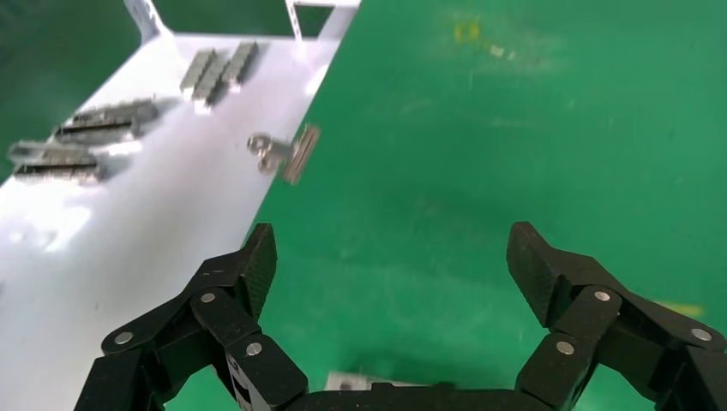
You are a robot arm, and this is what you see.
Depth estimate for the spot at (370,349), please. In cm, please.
25.6
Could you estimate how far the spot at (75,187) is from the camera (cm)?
44.7
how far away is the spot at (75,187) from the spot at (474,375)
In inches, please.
18.9
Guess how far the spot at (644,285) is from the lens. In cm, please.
26.1
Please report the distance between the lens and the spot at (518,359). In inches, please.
9.5
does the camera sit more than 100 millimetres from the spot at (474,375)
yep
